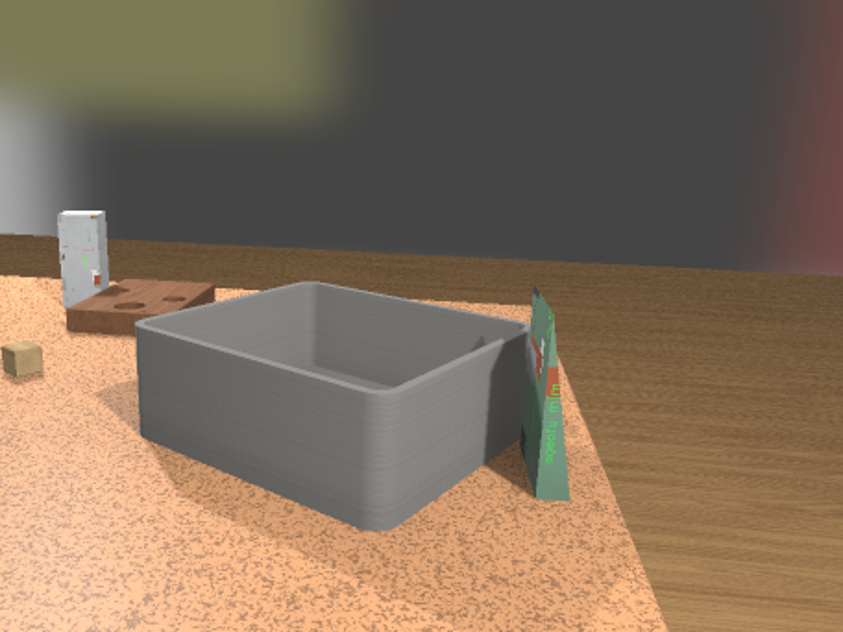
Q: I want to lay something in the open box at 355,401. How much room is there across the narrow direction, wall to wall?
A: Roughly 20 centimetres.
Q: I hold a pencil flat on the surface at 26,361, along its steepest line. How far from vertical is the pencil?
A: Roughly 0 degrees.
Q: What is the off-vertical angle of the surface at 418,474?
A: Roughly 0 degrees.
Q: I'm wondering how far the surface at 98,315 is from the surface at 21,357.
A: Roughly 15 centimetres.
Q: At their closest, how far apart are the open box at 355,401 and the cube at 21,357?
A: Roughly 18 centimetres.
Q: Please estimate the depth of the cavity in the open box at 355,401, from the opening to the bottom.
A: Roughly 8 centimetres.
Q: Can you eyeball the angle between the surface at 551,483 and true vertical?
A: Roughly 0 degrees.
